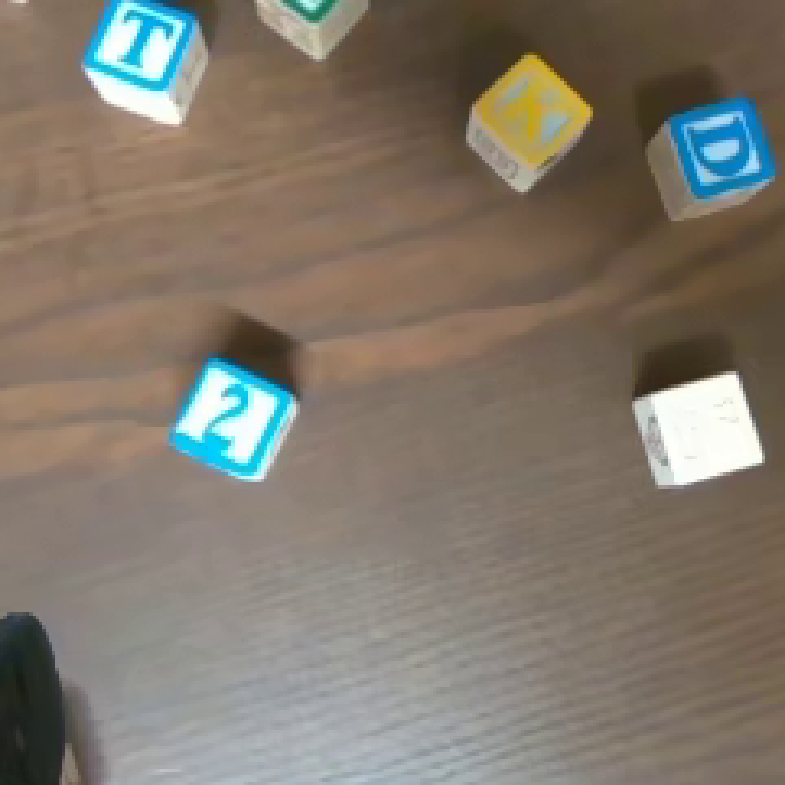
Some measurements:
Q: Suppose a robot must pull the yellow-faced cube seen at (532, 115), not push it, so it ends up further off-centre in the image. Which side of the yellow-faced cube seen at (532, 115) should the gripper hold, left or right?
A: right
Q: If a marble started at the yellow-faced cube seen at (532, 115) and rolled straight toward the left edge of the photo, would it cross the photo's centre line?
A: yes
